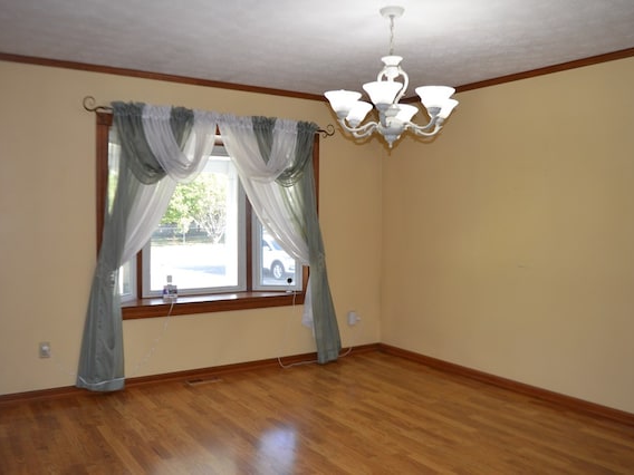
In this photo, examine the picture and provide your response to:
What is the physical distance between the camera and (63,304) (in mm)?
4458

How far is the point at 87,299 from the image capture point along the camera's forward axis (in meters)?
4.55

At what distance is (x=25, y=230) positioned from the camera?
432 centimetres

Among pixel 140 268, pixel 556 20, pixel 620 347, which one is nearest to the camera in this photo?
pixel 556 20

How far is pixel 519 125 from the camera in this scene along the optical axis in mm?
4818

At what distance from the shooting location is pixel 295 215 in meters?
5.41

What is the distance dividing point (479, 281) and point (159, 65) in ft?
10.5

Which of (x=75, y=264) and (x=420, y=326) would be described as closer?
(x=75, y=264)

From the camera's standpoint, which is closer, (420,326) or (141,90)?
(141,90)

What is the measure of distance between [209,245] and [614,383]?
11.4ft

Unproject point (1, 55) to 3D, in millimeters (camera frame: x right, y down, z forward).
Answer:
(-2247, -1300, 4161)

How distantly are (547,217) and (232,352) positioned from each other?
2.87 m

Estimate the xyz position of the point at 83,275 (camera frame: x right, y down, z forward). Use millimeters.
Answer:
(-1808, 298, 4532)

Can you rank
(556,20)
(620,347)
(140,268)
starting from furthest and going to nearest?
(140,268), (620,347), (556,20)

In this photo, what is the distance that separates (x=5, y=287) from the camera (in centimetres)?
425

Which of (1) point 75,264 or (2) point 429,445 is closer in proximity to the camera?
(2) point 429,445

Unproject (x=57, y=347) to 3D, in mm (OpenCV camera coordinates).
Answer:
(-1966, 833, 4434)

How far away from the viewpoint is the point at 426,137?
5647 millimetres

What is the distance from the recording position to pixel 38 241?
4.37 m

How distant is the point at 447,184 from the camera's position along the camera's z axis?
5.46 metres

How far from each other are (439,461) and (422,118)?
3.38m

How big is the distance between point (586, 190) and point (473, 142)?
1125mm

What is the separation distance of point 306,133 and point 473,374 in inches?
104
